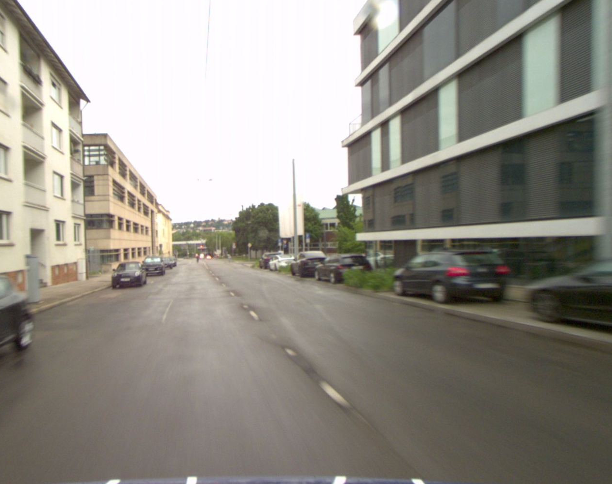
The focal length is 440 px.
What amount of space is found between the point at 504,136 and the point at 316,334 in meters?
13.0

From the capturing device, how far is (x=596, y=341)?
29.3 ft

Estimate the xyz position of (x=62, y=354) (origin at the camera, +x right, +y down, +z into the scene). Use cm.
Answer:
(-435, 202, 696)

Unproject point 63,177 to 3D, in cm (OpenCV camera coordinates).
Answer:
(-1454, -393, 2377)

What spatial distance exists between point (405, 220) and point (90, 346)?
70.9ft

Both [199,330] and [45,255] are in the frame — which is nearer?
[199,330]

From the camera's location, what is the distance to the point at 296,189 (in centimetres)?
4159

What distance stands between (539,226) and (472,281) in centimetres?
546

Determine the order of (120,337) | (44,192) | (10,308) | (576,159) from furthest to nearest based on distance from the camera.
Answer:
(44,192) → (576,159) → (120,337) → (10,308)

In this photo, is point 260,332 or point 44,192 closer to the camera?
point 260,332

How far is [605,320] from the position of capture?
8806mm

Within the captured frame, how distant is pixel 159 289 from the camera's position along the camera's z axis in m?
21.3

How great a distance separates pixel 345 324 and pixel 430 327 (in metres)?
1.69

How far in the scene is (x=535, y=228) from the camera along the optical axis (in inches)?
682

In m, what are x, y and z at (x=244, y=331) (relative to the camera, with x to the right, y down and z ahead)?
(-1.40, 1.90, 9.27)

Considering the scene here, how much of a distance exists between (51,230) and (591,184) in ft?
73.1

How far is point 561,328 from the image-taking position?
33.0ft

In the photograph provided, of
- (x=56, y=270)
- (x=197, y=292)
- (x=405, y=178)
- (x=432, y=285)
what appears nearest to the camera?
(x=432, y=285)

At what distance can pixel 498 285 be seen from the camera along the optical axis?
13.1 metres

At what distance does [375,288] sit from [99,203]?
132 feet

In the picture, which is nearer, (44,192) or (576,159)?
(576,159)

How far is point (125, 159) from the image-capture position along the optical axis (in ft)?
192

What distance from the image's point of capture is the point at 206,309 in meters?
12.9
